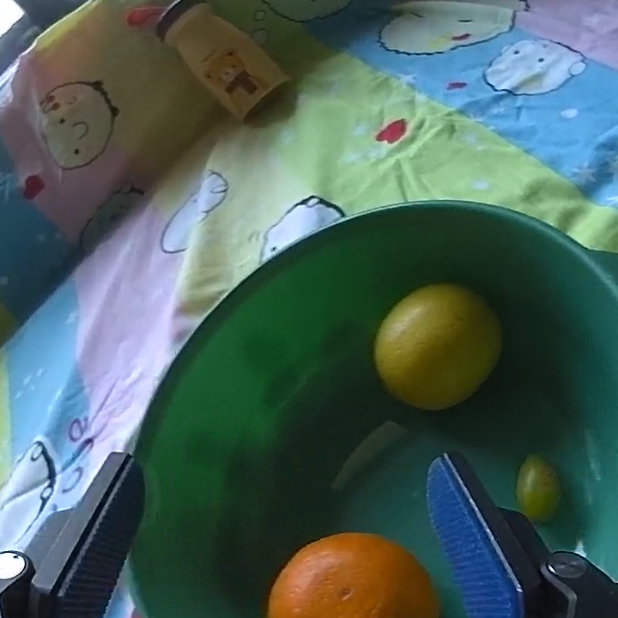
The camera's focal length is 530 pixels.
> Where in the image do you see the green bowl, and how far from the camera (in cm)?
(241, 387), 25.9 cm
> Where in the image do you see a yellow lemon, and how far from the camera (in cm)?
(436, 343), 20.6 cm
